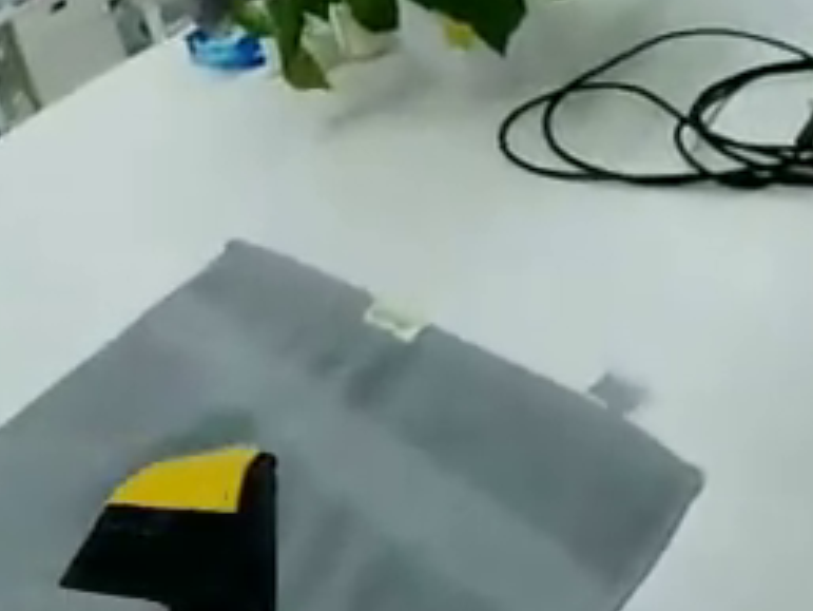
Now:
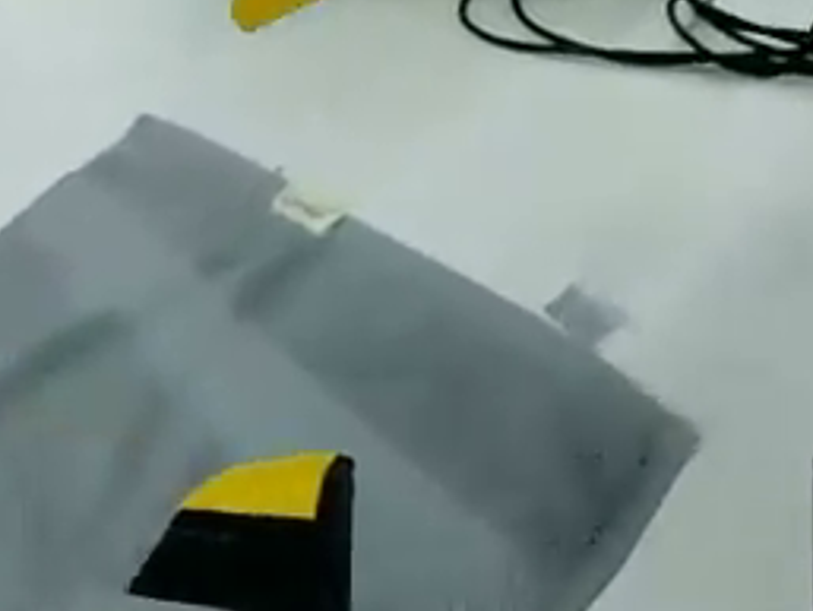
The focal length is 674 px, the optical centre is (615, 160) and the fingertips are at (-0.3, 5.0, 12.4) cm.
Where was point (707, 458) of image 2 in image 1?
[712, 498]
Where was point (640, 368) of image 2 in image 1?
[662, 430]
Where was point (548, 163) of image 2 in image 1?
[583, 275]
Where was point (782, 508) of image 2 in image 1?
[774, 547]
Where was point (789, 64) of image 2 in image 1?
[774, 177]
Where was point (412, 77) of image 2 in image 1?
[463, 202]
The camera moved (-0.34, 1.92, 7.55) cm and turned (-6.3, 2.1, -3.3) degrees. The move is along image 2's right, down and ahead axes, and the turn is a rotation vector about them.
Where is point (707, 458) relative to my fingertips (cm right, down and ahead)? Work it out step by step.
Match in image 1: (712, 498)
Lens distortion: too large to triangulate
Estimated depth ≈ 17.9 cm
Right of the camera ≈ 2.6 cm
Down from the camera ≈ 8.5 cm
Offset = (right, down, depth) - fingertips = (2.6, 8.5, 17.9) - (-0.3, 5.0, 12.4) = (2.9, 3.5, 5.5) cm
If I closed now, would that point be between the fingertips? no
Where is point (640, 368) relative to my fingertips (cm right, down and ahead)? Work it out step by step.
Match in image 1: (662, 430)
Lens distortion: too large to triangulate
Estimated depth ≈ 20.5 cm
Right of the camera ≈ 0.8 cm
Down from the camera ≈ 6.5 cm
Offset = (right, down, depth) - fingertips = (0.8, 6.5, 20.5) - (-0.3, 5.0, 12.4) = (1.1, 1.5, 8.1) cm
If I closed now, would that point be between the fingertips? no
